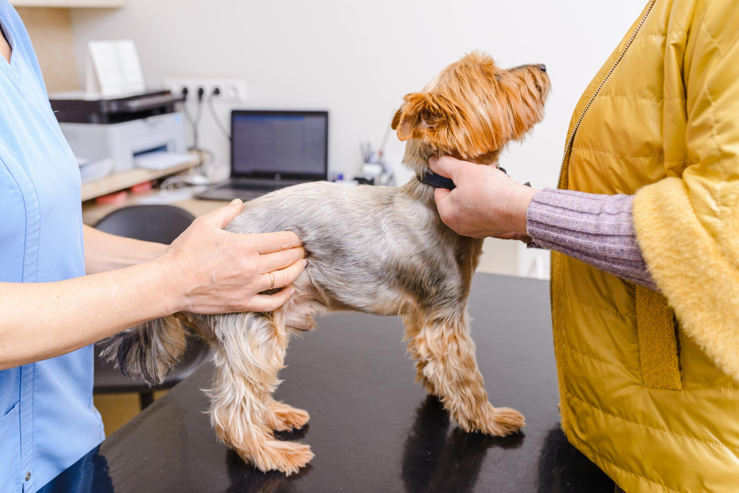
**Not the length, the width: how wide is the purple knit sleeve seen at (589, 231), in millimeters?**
88 millimeters

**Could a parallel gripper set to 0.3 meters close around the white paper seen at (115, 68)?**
Yes

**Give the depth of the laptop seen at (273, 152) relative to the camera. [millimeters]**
2124 millimeters

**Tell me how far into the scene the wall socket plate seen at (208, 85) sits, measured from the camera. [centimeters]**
218.3 centimeters

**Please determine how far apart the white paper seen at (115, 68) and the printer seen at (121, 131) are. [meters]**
0.226 meters

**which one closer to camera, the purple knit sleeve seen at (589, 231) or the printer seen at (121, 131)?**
The purple knit sleeve

